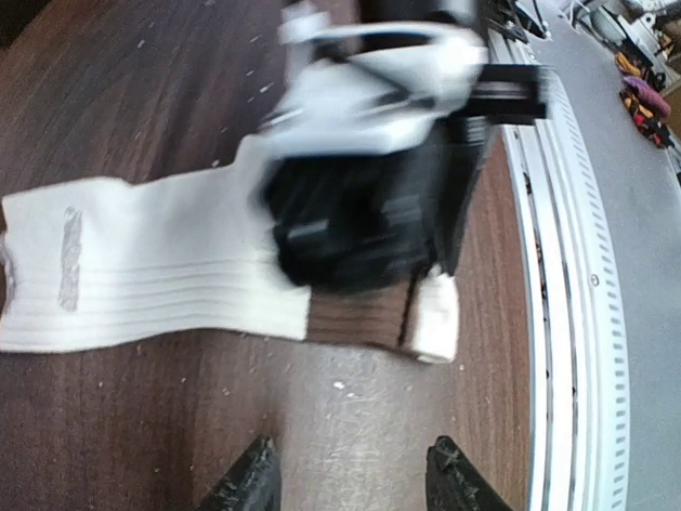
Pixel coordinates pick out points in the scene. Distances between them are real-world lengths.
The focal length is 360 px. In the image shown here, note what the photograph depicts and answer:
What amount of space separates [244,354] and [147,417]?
1.98 inches

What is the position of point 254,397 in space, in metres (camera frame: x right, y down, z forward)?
(-0.036, 0.060, 0.144)

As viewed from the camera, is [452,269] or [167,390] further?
[452,269]

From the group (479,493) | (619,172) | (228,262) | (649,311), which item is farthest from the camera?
(619,172)

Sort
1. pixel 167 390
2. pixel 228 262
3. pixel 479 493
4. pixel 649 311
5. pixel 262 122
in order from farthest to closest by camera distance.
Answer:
pixel 649 311 > pixel 262 122 > pixel 228 262 > pixel 167 390 > pixel 479 493

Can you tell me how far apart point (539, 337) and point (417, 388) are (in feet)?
0.330

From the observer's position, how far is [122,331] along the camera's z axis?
0.133 m

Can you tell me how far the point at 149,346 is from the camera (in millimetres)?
136

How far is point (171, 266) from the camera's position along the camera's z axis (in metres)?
0.149

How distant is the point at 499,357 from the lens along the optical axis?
0.193 meters

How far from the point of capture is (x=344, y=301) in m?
0.172

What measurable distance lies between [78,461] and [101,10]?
0.278 m

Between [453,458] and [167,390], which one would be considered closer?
[453,458]

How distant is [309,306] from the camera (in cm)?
16.5

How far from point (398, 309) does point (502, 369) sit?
0.077 metres

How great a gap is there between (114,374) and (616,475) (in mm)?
340

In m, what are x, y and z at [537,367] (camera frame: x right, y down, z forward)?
(0.125, 0.071, 0.200)

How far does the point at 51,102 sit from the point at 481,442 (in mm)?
308

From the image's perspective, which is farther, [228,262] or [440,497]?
[228,262]

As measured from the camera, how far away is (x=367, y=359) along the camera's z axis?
0.166 metres

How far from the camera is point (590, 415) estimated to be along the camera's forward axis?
7.92 inches

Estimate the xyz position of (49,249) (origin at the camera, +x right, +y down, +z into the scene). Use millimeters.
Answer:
(-133, -4, 130)

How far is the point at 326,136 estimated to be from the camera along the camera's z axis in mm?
73
